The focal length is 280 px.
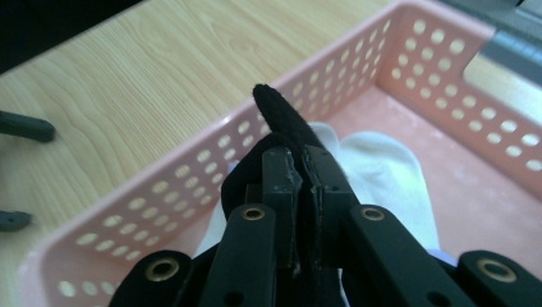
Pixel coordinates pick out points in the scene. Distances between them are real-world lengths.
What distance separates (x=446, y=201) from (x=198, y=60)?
0.879 ft

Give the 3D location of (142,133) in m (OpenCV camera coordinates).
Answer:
(-0.121, -0.018, 0.261)

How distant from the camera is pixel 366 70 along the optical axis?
233mm

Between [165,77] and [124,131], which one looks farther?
[165,77]

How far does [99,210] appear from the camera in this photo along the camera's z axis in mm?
138

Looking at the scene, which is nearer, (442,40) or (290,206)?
(290,206)

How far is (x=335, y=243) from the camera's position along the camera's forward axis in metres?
0.079

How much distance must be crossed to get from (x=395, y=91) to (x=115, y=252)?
0.254m

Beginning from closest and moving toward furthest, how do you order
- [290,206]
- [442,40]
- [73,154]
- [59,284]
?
[290,206]
[59,284]
[442,40]
[73,154]

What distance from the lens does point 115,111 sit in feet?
0.906

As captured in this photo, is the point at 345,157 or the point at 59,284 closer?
the point at 59,284

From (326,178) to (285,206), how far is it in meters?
0.015

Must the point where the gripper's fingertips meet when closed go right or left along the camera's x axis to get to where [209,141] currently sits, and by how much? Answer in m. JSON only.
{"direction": "left", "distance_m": 0.044}

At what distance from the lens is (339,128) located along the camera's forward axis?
0.804 feet

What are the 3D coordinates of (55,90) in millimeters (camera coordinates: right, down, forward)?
(-232, -68, 298)

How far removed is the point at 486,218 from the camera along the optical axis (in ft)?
0.658

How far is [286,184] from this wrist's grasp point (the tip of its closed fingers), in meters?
0.031

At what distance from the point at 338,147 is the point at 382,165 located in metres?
0.038

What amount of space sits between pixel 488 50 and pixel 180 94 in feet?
0.833

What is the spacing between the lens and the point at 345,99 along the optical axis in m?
0.244

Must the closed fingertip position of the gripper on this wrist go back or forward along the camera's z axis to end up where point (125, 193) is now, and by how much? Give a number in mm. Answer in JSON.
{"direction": "forward", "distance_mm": 30}

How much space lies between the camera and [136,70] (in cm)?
30.1

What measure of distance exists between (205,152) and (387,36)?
6.57 inches

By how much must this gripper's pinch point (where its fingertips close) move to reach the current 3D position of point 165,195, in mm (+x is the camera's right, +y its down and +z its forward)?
(-71, 18, 52)

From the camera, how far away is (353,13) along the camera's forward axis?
0.320 m

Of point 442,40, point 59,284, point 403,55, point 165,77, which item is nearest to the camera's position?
point 59,284

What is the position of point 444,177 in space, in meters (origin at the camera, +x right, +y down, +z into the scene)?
(0.137, 0.019, 0.218)
